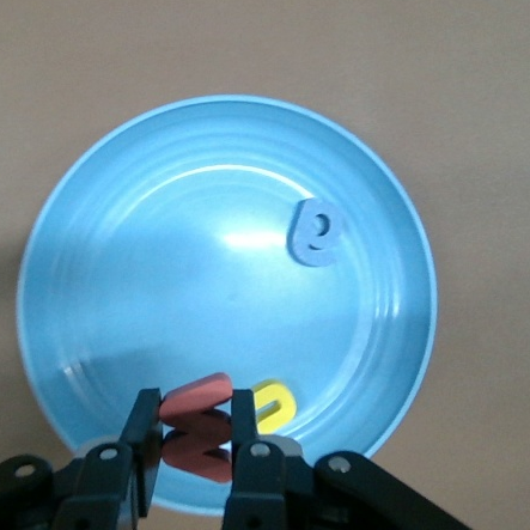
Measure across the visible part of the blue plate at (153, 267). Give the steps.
Actual span ≈ 19.5 cm
Edge pixels: (20, 270), (436, 285)
Span in pixels = √((436 − 20)² + (285 − 270)²) = 416 px
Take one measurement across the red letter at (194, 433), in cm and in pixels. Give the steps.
Actual span ≈ 3.2 cm
Edge pixels: (194, 474), (195, 380)
Span in pixels = √((195 − 194)² + (474 − 380)²) = 94 px
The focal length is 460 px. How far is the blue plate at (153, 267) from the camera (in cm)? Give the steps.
Distance = focal length × actual span ÷ span in pixels = 460 × 19.5 ÷ 416 = 21.6 cm
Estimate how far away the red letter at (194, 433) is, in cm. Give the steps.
Distance = focal length × actual span ÷ span in pixels = 460 × 3.2 ÷ 94 = 15.7 cm
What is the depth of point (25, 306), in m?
0.207
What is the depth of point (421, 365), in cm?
22.3
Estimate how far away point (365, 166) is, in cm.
22.6
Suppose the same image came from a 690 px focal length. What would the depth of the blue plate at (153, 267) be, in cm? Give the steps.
Distance = focal length × actual span ÷ span in pixels = 690 × 19.5 ÷ 416 = 32.3 cm
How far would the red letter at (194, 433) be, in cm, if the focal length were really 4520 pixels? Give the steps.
Distance = focal length × actual span ÷ span in pixels = 4520 × 3.2 ÷ 94 = 153.9 cm
